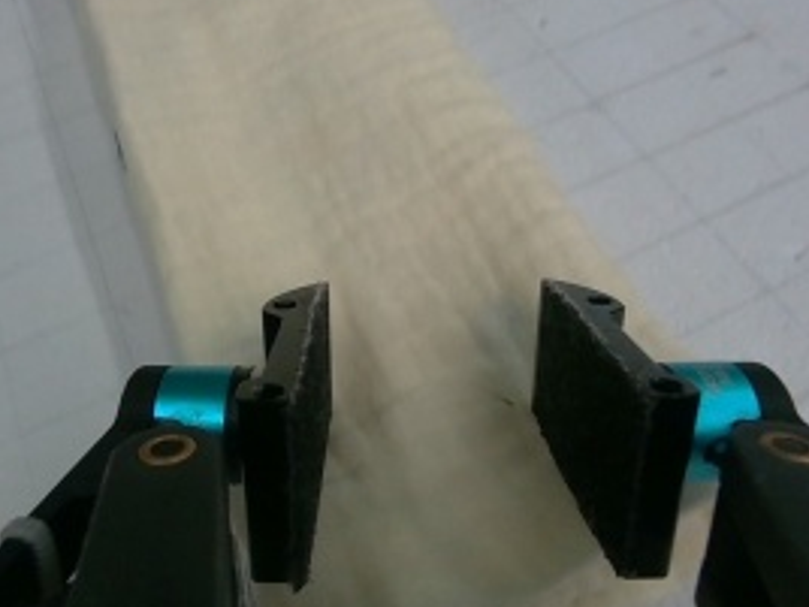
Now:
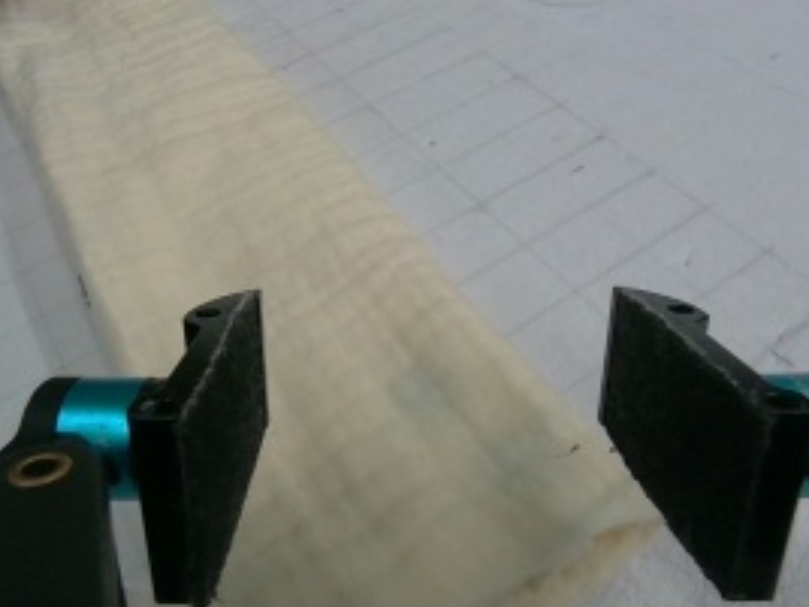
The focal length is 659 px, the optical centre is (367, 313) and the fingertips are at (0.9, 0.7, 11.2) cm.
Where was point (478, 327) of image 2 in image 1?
[586, 250]
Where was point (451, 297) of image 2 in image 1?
[556, 210]
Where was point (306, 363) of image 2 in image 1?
[377, 278]
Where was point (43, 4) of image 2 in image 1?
out of view
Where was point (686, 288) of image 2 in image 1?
out of view
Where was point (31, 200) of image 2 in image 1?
[67, 39]
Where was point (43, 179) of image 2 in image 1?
[82, 14]
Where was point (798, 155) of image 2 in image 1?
out of view
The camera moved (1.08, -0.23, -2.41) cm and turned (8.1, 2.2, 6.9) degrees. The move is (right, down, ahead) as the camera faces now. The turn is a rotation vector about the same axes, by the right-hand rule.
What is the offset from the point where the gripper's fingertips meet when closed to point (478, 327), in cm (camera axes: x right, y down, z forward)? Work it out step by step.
Same point in image 1: (586, 250)
Lens distortion: small
Without the rotation = (586, 250) rotated by (-8.1, -2.2, -6.9) degrees = (554, 319)
Shift in x = 554 - 478 = 76 px
Pixels from centre = 554 - 367 = 187 px
Depth = (focal length · move right - pixels from centre · move ahead) / shift = (659 · 1.08 - 187 · (-2.41)) / 76 = (711.72 - (-450.67)) / 76 = 1162.39 / 76 = 15.3 cm
Right of the camera = (x - centre x) · depth / focal length = (478 - 367) · 15.3 / 659 = 2.6 cm
Down from the camera = (y - centre y) · depth / focal length = (327 - 313) · 15.3 / 659 = 0.3 cm
Offset = (right, down, depth) - fingertips = (2.6, 0.3, 15.3) - (0.9, 0.7, 11.2) = (1.7, -0.4, 4.1) cm
Between the fingers? no
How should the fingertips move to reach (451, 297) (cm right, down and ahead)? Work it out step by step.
Same point in image 1: (556, 210)
Lens distortion: small
Without the rotation = (556, 210) rotated by (-8.1, -2.2, -6.9) degrees = (519, 284)
Shift in x = 519 - 451 = 68 px
Pixels from centre = 519 - 367 = 152 px
Depth = (focal length · move right - pixels from centre · move ahead) / shift = (659 · 1.08 - 152 · (-2.41)) / 68 = (711.72 - (-366.32)) / 68 = 1078.04 / 68 = 15.9 cm
Right of the camera = (x - centre x) · depth / focal length = (451 - 367) · 15.9 / 659 = 2.0 cm
Down from the camera = (y - centre y) · depth / focal length = (297 - 313) · 15.9 / 659 = -0.4 cm
Offset = (right, down, depth) - fingertips = (2.0, -0.4, 15.9) - (0.9, 0.7, 11.2) = (1.1, -1.1, 4.7) cm
Between the fingers? no
